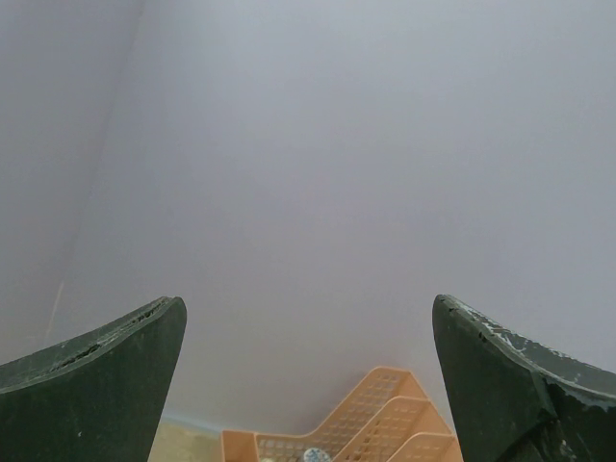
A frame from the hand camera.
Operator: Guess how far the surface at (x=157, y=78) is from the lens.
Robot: Approximately 64.7 centimeters.
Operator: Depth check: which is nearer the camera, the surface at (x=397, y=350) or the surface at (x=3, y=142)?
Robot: The surface at (x=3, y=142).
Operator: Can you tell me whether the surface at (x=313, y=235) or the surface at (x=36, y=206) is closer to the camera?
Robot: The surface at (x=36, y=206).
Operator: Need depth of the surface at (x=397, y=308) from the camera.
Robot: Approximately 77.8 centimeters.
